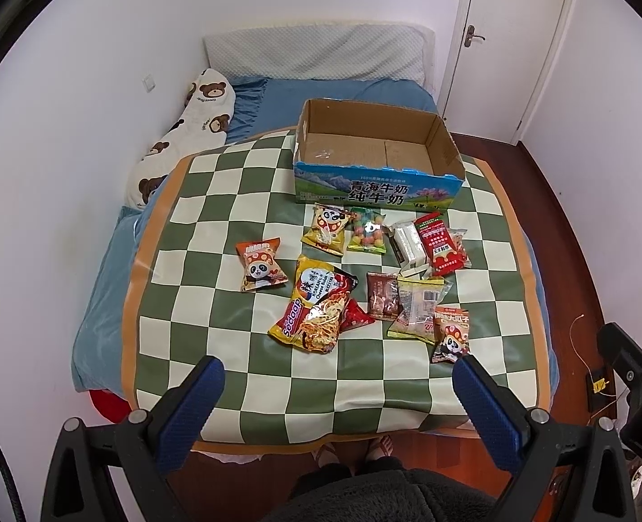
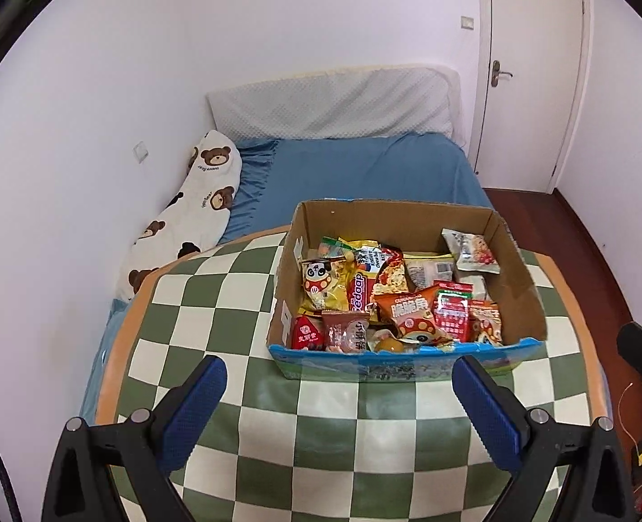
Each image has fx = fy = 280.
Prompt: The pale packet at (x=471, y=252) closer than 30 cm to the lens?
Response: no

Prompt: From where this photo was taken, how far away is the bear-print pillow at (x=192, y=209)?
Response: approx. 116.0 cm

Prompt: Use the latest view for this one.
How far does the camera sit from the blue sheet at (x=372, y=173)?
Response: approx. 127.4 cm

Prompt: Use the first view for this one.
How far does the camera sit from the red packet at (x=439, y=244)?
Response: approx. 51.4 cm

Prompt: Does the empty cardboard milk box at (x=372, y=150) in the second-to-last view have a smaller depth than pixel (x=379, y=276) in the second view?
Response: no

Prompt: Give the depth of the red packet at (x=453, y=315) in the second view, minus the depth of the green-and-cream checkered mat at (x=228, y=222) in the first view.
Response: -18.4 cm

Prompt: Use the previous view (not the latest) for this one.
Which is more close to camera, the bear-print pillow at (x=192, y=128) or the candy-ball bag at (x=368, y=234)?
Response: the candy-ball bag

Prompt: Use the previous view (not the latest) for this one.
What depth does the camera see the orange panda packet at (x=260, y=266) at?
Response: approx. 48.6 cm

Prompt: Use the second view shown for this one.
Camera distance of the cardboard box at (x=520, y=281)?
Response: approx. 32.5 cm

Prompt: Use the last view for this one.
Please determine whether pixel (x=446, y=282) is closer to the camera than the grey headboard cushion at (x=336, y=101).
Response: yes

